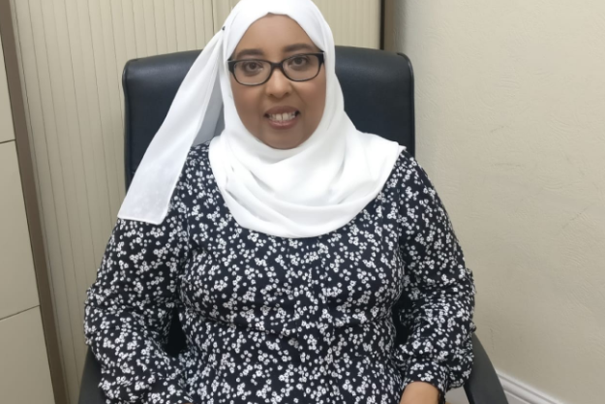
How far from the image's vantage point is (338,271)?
1.20 metres

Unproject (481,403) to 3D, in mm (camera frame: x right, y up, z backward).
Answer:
(283, -319, -1105)

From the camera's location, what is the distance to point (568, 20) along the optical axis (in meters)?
1.52

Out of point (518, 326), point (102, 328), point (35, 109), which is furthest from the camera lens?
point (518, 326)

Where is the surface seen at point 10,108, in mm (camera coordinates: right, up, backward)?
(-538, 173, -1251)

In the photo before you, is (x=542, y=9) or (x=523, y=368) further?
(x=523, y=368)

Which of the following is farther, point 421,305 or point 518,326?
point 518,326

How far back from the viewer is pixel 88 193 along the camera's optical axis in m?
1.53

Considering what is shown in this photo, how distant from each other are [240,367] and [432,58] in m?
1.02

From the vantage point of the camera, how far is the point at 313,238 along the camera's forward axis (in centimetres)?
122

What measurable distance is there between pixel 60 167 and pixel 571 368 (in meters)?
1.30

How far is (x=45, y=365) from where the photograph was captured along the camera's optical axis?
1.44m

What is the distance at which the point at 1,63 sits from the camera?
1.22 m

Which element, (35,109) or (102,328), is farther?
(35,109)

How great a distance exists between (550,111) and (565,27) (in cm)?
19

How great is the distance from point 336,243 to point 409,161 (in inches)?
9.4

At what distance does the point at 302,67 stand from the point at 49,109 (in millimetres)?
558

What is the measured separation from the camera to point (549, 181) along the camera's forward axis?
64.9 inches

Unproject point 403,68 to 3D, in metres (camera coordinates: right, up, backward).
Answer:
(0.20, 0.27, -1.38)

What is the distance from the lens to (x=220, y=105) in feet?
4.46

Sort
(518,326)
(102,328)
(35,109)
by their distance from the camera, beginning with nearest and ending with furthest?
(102,328) → (35,109) → (518,326)

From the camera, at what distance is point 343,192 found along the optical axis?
49.4 inches

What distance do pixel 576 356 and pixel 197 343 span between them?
0.98 meters
